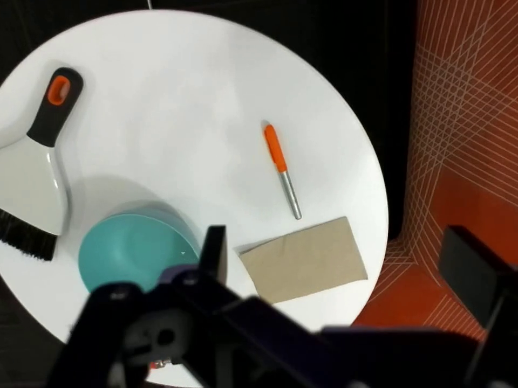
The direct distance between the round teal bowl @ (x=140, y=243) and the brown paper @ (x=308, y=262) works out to 253 millimeters.
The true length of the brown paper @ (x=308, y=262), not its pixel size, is 165 millimeters.
